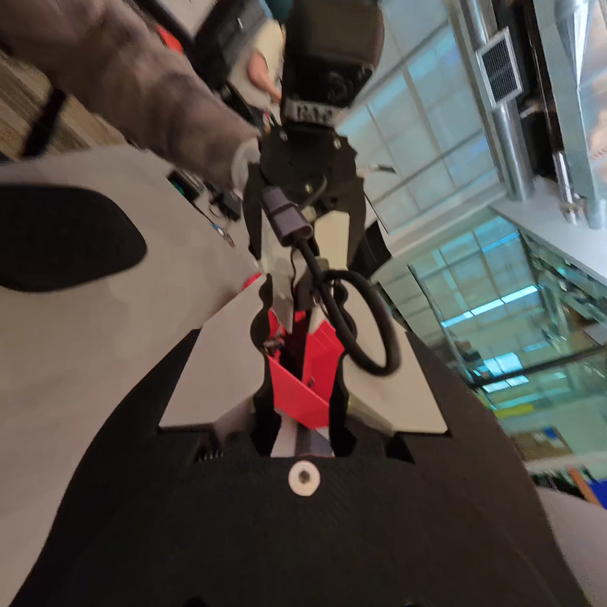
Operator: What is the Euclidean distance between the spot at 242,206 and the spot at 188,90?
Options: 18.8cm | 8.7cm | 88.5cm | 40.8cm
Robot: 18.8cm
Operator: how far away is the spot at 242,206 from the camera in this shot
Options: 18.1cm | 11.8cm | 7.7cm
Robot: 18.1cm
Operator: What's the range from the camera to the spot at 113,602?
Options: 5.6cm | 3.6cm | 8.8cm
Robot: 3.6cm
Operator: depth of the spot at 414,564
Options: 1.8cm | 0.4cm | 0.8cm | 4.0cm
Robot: 4.0cm
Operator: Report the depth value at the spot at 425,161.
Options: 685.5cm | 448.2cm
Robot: 448.2cm
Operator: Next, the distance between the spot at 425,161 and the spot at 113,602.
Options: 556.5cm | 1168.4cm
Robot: 556.5cm
